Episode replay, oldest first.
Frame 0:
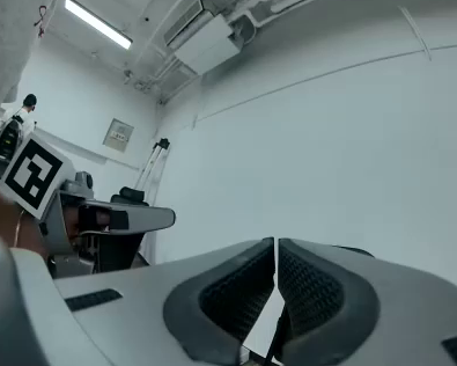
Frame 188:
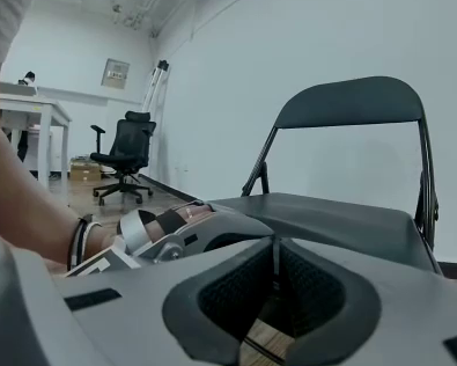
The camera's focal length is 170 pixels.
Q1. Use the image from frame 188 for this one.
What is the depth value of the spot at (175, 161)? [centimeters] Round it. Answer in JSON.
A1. {"result_cm": 204}

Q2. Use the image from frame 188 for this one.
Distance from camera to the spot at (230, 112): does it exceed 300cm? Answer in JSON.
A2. {"result": false}

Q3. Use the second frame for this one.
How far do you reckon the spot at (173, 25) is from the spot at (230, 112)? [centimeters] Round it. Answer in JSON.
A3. {"result_cm": 255}

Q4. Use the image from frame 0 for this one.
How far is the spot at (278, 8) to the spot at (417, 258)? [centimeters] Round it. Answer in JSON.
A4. {"result_cm": 200}

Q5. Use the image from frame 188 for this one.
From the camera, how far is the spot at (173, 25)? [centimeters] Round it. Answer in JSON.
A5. {"result_cm": 229}

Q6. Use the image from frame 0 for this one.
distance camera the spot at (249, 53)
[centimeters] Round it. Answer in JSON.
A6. {"result_cm": 176}

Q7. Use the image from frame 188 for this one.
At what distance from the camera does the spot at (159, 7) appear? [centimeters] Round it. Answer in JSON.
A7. {"result_cm": 211}

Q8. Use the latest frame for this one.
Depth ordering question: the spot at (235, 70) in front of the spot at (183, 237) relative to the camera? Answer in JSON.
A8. {"result": false}

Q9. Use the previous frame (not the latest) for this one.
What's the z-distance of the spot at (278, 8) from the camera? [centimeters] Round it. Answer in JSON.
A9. {"result_cm": 102}

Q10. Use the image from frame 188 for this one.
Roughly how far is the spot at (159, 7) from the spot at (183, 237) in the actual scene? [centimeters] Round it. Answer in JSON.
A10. {"result_cm": 375}

